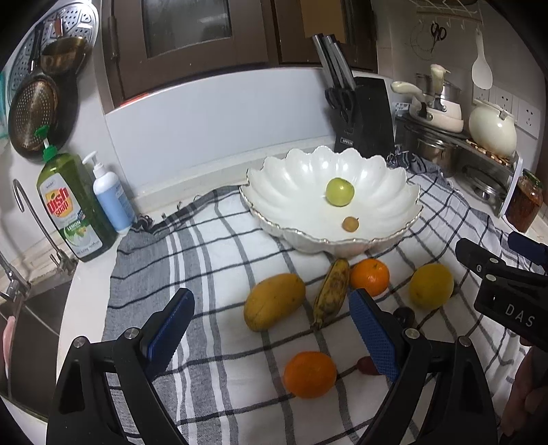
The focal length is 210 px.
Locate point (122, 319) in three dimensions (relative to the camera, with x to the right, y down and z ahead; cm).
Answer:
(-20.6, 12.0, 22.0)

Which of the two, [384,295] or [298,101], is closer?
[384,295]

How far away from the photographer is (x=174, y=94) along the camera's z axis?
1.048ft

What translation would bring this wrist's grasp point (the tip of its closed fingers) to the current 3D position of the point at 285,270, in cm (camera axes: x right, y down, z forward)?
(1.8, 1.4, 14.1)

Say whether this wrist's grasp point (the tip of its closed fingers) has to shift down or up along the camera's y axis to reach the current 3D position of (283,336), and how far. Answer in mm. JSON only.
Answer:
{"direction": "down", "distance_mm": 75}

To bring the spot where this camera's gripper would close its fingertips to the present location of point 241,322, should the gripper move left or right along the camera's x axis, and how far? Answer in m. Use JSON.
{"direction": "left", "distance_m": 0.033}

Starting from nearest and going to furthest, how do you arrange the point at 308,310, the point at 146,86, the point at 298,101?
the point at 308,310 < the point at 146,86 < the point at 298,101

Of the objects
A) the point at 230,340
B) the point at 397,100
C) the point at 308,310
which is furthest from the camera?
the point at 397,100

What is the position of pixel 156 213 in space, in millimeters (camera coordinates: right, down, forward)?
(-258, -42, 419)

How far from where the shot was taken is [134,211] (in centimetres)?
41.2

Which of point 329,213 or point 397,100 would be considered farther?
point 397,100

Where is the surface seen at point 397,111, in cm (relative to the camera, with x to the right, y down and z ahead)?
(36.1, -34.7, 45.3)

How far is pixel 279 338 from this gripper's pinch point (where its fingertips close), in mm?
105

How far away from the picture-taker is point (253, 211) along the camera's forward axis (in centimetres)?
25.6

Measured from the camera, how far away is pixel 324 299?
0.673 feet

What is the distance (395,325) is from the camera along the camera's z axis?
0.072m

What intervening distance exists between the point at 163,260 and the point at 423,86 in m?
0.732

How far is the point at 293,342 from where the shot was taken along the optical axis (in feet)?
0.645

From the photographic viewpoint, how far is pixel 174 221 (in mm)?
363

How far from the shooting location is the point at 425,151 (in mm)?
421

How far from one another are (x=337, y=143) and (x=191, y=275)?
438 mm

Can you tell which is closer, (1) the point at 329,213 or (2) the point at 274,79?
(1) the point at 329,213

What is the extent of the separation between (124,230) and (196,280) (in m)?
0.238

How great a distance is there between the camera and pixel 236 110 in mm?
391

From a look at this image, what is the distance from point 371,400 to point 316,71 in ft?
1.955

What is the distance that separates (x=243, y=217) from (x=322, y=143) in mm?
308

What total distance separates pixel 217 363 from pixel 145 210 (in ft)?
1.257
